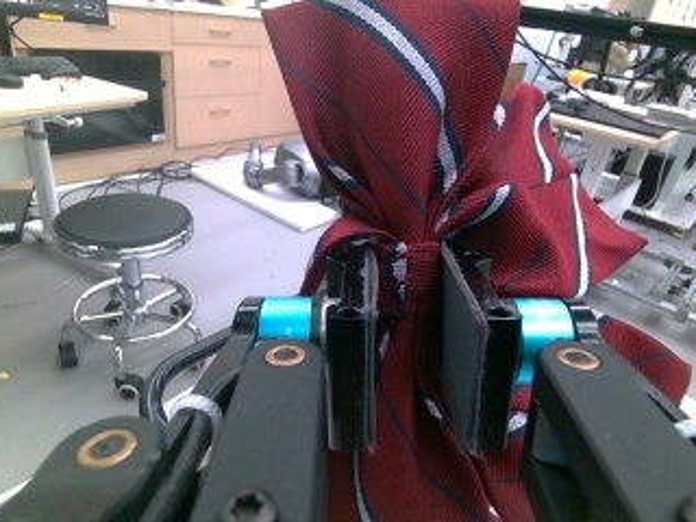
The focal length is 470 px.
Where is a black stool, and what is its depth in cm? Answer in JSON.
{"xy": [122, 229], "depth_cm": 110.1}
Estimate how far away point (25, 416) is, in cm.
110.7
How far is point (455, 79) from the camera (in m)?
0.08
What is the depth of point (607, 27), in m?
0.90
